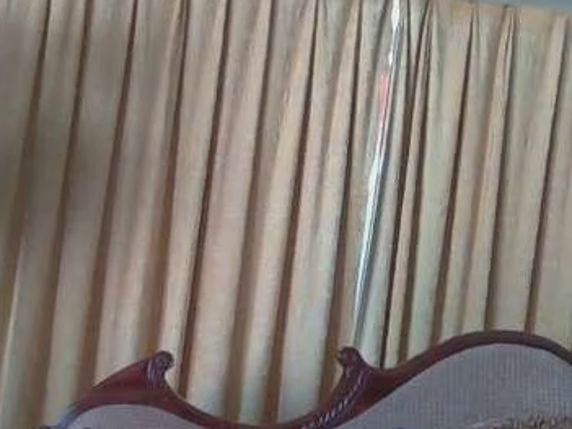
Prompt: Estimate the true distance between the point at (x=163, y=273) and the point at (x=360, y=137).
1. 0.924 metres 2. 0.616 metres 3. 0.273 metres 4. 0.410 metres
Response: 1. 0.924 metres

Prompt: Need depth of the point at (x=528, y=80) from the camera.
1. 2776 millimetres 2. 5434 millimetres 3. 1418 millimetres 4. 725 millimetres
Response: 1. 2776 millimetres

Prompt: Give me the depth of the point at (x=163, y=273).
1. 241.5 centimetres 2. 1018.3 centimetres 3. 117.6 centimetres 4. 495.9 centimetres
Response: 1. 241.5 centimetres

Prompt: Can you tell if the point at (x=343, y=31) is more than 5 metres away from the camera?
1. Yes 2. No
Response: 2. No

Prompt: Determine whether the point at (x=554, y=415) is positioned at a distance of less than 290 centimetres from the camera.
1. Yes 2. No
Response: 1. Yes

